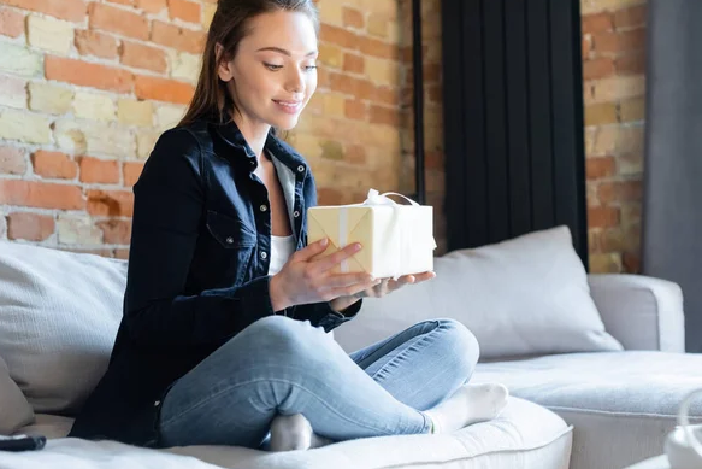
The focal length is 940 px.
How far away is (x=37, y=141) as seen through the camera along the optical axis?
220cm

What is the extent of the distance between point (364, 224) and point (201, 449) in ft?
1.33

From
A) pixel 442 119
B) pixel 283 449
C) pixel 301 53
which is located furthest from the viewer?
pixel 442 119

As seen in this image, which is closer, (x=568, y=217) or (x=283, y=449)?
(x=283, y=449)

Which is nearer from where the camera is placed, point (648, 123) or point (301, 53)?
point (301, 53)

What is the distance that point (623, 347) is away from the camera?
99.3 inches

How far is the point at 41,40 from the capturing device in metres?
2.20

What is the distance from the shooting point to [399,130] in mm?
3405

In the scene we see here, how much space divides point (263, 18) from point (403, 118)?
1826mm

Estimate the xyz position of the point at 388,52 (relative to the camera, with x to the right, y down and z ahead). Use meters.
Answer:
(0.13, -0.65, 3.35)

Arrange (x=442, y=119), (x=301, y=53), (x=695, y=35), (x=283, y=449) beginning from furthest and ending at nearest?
(x=442, y=119)
(x=695, y=35)
(x=301, y=53)
(x=283, y=449)

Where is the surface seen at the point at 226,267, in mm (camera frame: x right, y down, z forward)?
(-202, 53, 1527)

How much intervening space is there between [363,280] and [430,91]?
7.08ft

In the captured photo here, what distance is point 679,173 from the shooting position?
279cm

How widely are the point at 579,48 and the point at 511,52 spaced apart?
0.24m

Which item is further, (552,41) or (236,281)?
(552,41)

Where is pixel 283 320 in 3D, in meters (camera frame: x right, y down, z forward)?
(-0.10, 0.12, 1.36)

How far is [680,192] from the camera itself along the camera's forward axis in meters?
2.79

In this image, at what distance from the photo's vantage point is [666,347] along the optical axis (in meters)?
2.49

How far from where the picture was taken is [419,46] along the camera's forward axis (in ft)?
10.8

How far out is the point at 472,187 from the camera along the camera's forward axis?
10.8 feet

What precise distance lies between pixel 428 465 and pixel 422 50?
2.21 m

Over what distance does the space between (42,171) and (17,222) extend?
0.45ft
